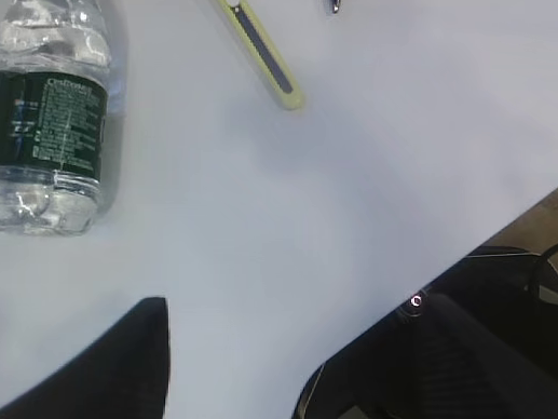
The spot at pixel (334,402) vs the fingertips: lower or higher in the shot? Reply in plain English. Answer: In the shot, the spot at pixel (334,402) appears lower than the fingertips.
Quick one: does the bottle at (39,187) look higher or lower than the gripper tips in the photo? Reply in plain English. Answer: In the photo, the bottle at (39,187) appears higher than the gripper tips.
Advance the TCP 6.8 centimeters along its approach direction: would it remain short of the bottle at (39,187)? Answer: Yes.
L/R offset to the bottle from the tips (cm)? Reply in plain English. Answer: To line the gripper up with the bottle, it needs to move 12.7 centimeters to the left.
